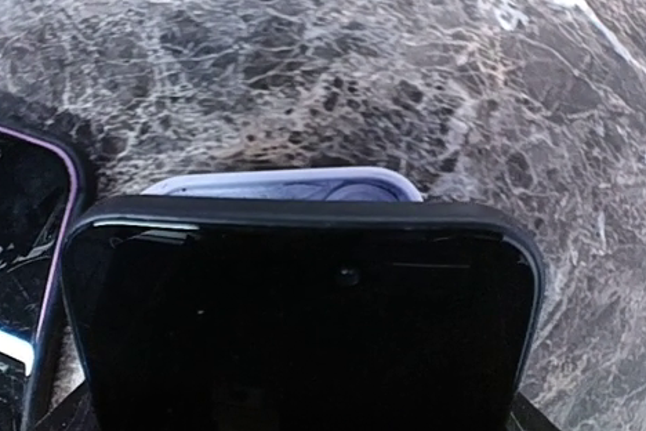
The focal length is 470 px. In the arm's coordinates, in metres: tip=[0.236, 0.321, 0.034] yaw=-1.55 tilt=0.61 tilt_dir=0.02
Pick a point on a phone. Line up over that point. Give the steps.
Phone: at (260, 339)
Going straight down, the gripper lands at: (294, 390)
Error right in the image ≈ -0.006 m
Error up in the image ≈ 0.018 m
Image right, in the arm's axes = (cos(yaw), sin(yaw)) = (cos(-1.55), sin(-1.55)) = (0.021, -1.000)
Image up, in the arm's axes = (-sin(yaw), cos(yaw)) = (1.000, 0.021)
Move = error right × image right + error up × image up = -0.006 × (0.021, -1.000) + 0.018 × (1.000, 0.021) = (0.018, 0.006) m
Target = tip + move = (0.236, 0.321) + (0.018, 0.006) = (0.254, 0.327) m
Length of the move = √(0.018² + 0.006²) = 0.019 m
Lined up before the move (within 0.02 m)? 0.019 < 0.02, so yes
